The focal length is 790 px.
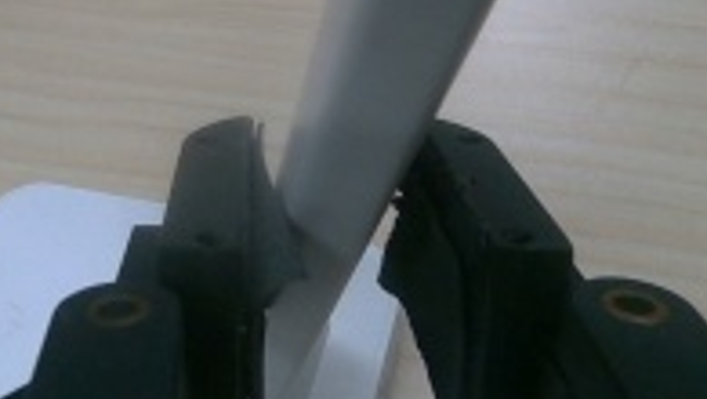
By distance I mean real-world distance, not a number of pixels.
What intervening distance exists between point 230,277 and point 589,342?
0.105 feet

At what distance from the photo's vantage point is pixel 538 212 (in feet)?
0.269

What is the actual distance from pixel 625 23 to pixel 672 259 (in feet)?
0.295

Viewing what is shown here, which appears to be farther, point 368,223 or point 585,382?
point 368,223

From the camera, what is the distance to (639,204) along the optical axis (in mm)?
225

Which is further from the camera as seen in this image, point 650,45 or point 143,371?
point 650,45

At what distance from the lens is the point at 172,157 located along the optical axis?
0.240m

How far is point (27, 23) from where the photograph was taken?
0.283 metres

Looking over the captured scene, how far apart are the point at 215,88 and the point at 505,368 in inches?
7.66

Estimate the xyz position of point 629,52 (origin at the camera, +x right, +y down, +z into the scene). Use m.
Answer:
(0.087, -0.047, 0.259)

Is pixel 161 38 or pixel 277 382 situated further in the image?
pixel 161 38

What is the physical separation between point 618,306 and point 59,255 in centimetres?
16.4

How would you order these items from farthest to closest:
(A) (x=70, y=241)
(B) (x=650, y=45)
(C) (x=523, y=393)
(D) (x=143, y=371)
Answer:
(B) (x=650, y=45) > (A) (x=70, y=241) > (C) (x=523, y=393) > (D) (x=143, y=371)

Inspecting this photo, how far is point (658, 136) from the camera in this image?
23.9cm

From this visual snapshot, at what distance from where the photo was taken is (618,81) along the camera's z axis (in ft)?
0.826

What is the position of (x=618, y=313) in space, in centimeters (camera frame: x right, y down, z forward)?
(2.3, 1.0, 7.4)

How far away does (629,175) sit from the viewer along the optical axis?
0.231m

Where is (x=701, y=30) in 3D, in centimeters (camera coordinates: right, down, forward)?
(11.1, -5.5, 26.4)

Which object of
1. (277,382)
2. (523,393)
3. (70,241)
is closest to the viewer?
(523,393)

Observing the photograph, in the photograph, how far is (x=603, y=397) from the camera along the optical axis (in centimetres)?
6.7

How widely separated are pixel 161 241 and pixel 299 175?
20 mm

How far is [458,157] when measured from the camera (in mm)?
92

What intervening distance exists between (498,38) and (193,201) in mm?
201
